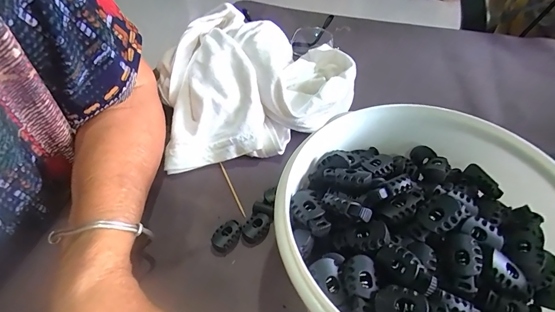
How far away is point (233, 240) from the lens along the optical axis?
0.236m

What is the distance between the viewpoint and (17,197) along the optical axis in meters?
0.219

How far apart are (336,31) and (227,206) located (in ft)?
1.004

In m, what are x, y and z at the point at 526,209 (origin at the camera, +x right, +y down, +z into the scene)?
(0.147, 0.031, 0.192)

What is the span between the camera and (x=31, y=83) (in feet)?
0.656

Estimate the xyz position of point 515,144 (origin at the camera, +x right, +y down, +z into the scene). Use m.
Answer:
(0.144, -0.007, 0.198)

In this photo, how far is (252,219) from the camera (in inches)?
9.68

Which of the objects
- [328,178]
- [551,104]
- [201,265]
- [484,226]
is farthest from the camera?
[551,104]

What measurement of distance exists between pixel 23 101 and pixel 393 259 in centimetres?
24.1

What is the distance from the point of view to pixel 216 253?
0.236 metres

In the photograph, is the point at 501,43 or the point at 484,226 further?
the point at 501,43

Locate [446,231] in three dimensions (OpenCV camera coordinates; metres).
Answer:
(0.086, 0.038, 0.166)

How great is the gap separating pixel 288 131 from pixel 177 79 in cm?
11.4

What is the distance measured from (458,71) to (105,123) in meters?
0.419

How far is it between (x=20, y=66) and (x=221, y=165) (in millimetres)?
153

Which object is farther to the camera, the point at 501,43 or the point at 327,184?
the point at 501,43

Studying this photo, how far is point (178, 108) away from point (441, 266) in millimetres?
233

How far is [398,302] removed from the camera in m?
0.143

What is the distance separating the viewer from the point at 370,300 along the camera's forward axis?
0.486 ft

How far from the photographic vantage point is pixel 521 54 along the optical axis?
400 millimetres

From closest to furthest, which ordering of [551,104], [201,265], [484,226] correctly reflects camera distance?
[484,226], [201,265], [551,104]

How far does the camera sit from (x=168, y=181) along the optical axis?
28.2cm

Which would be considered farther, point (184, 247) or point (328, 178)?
point (184, 247)
